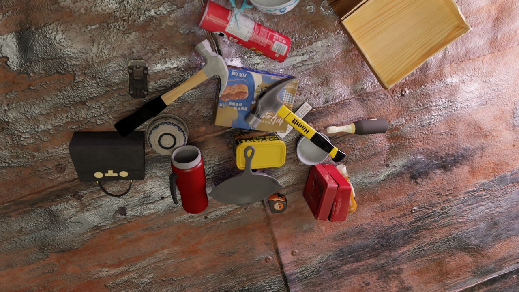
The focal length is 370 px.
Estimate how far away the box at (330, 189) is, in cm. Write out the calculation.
Edges: (330, 164), (330, 221)
Actual size across the line of sight ~ 17.3 cm
Size in pixels = 221 - 164 = 57 px
Depth = focal length * actual size / size in pixels = 370 * 17.3 / 57 = 112.3 cm
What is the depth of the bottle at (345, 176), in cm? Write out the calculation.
Edges: (341, 164), (354, 211)
Actual size across the line of sight ~ 15.8 cm
Size in pixels = sqrt((354 - 341)**2 + (211 - 164)**2) = 49 px
Depth = focal length * actual size / size in pixels = 370 * 15.8 / 49 = 119.3 cm
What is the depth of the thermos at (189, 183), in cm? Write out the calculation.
Edges: (184, 145), (192, 214)
Actual size across the line of sight ~ 18.9 cm
Size in pixels = sqrt((192 - 184)**2 + (214 - 145)**2) = 69 px
Depth = focal length * actual size / size in pixels = 370 * 18.9 / 69 = 101.3 cm
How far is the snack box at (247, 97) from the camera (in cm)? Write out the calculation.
Edges: (217, 94), (292, 106)
Actual size across the line of sight ~ 20.5 cm
Size in pixels = sqrt((292 - 217)**2 + (106 - 94)**2) = 76 px
Depth = focal length * actual size / size in pixels = 370 * 20.5 / 76 = 99.8 cm
